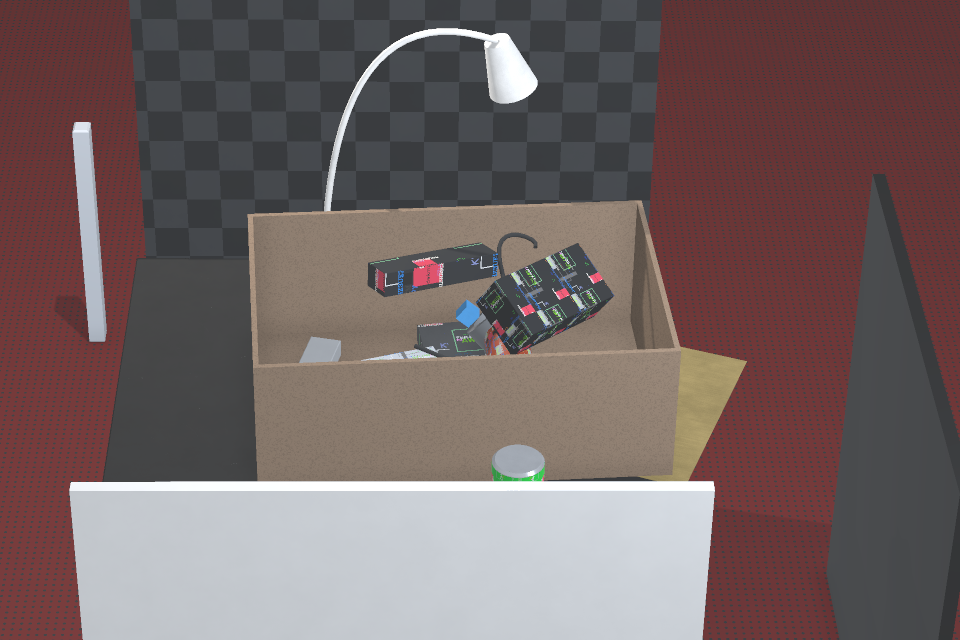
Hey, which is nearer the camera, the spot at pixel [86, 334] or the spot at pixel [661, 455]?
=> The spot at pixel [661, 455].
Is the spot at pixel [428, 202] nearer to the camera than the spot at pixel [365, 436], or the other way round?
=> The spot at pixel [365, 436].
Is the gap between the camera and the box @ [544, 299] smaller than 200 centimetres? Reply YES or NO.
=> NO.
Checking: how far is the spot at pixel [191, 265] from my camera right now? No need to be exact. Write numbers in words.
=> Four hundred thirty-one centimetres.
Using depth, how far is the block @ [467, 313] from the box @ [544, 299]? No need to be exact. Write numbers in words.
=> Twenty-three centimetres.
What's the depth of the block @ [467, 313] in this frame? No need to be exact. Write numbers in words.
=> Four hundred six centimetres.
what depth is the spot at pixel [312, 433] at
No need to be exact. Write numbers in words.
=> Three hundred seventy-eight centimetres.
